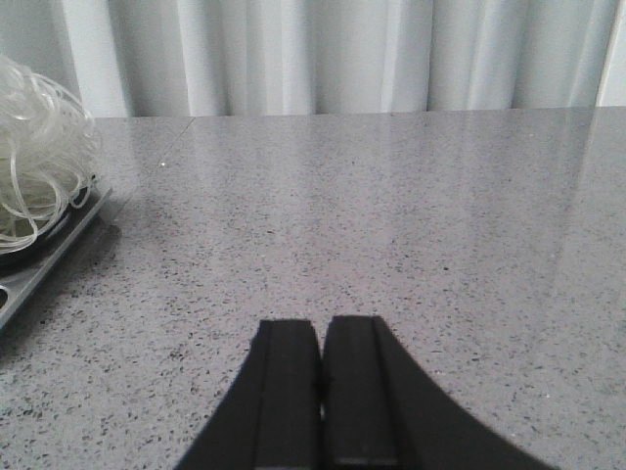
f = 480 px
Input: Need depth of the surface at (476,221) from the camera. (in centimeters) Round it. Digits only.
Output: 36
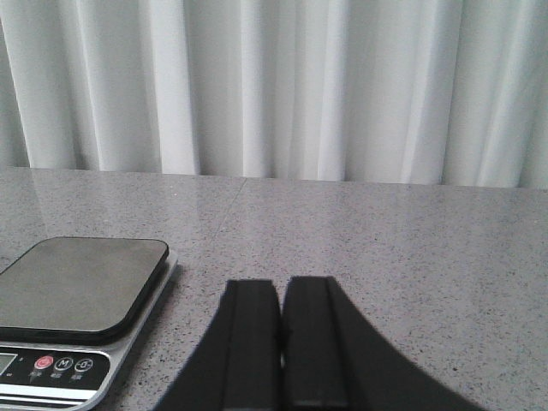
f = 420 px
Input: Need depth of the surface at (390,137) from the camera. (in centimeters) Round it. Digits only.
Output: 70
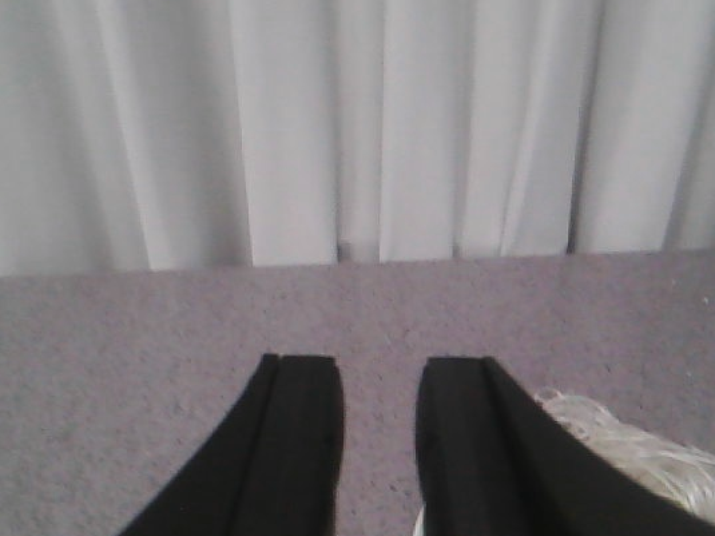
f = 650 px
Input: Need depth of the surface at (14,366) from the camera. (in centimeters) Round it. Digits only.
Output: 59
